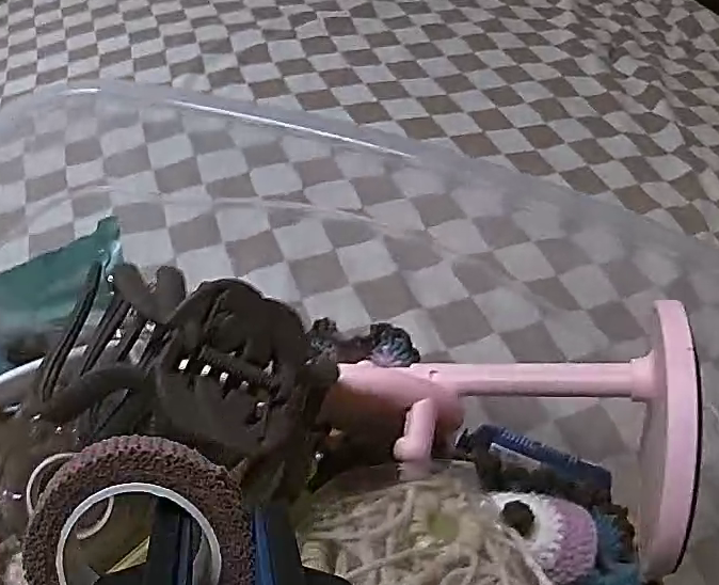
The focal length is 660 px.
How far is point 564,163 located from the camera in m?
0.608

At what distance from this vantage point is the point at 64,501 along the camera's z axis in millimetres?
101

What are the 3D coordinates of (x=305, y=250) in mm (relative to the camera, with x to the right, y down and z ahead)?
(-40, -32, 496)

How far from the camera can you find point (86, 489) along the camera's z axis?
102mm

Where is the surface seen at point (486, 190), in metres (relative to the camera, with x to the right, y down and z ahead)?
(0.051, -0.040, 0.255)

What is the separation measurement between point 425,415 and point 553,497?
56 mm

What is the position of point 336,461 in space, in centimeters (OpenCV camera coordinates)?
(-0.7, 5.5, 21.2)

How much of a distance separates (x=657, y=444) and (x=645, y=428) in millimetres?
37

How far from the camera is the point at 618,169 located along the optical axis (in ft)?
1.997

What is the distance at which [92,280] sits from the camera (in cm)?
19.4

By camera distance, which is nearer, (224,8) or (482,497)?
(482,497)

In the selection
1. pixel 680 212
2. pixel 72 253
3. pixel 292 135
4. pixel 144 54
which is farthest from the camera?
pixel 144 54

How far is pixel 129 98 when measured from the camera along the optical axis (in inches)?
11.27

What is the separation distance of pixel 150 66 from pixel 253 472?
628 millimetres

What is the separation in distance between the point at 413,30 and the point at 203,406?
0.716 m

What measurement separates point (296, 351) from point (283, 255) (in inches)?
12.35

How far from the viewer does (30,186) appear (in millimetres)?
292

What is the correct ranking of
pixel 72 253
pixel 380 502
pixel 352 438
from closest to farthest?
pixel 380 502 → pixel 352 438 → pixel 72 253

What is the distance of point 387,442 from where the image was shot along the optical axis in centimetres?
23.0

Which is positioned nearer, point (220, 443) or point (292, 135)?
point (220, 443)

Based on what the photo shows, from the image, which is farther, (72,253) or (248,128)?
(72,253)

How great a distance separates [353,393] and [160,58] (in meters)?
0.604

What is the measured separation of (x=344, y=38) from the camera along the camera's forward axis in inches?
29.49
